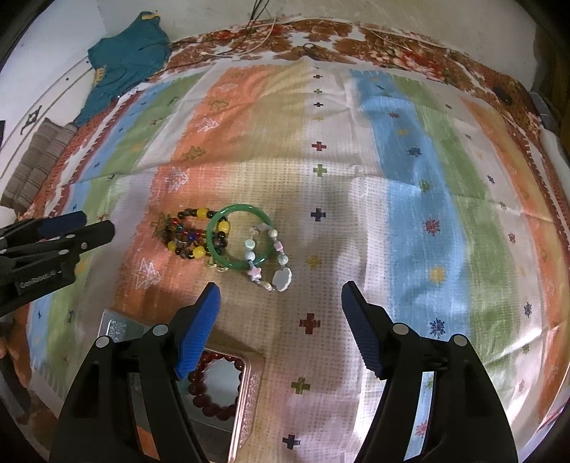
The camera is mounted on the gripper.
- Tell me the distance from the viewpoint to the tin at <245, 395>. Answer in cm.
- ~11.1 cm
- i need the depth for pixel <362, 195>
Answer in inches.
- ~9.2 in
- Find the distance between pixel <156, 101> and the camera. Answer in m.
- ~0.412 m
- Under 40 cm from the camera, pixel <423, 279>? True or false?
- true
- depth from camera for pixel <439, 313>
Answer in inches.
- ~6.9 in
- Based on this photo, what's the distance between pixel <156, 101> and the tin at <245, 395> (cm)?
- ~61.1 cm
